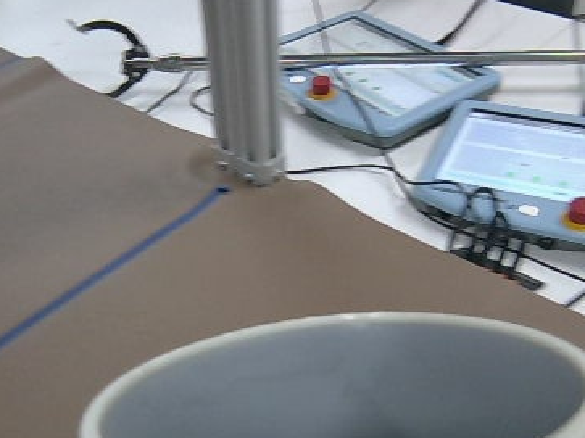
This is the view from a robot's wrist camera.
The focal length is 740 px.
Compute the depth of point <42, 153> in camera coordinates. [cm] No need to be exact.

about 75 cm

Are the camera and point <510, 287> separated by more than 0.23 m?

yes

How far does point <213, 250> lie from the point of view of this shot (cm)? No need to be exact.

about 62 cm

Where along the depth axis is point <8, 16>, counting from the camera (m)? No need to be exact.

about 1.29 m

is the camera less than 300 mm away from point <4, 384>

no

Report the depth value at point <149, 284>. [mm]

about 587 mm

